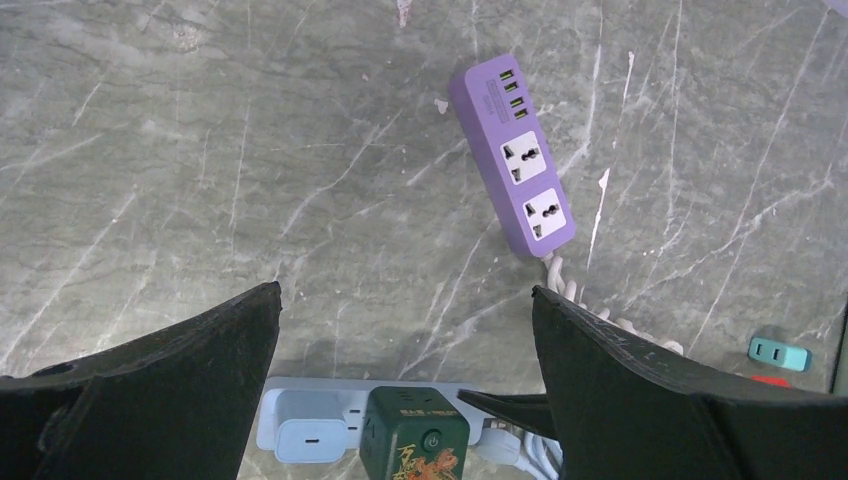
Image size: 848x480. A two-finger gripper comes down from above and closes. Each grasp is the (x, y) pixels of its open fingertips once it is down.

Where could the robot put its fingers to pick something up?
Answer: [[765, 369], [773, 331]]

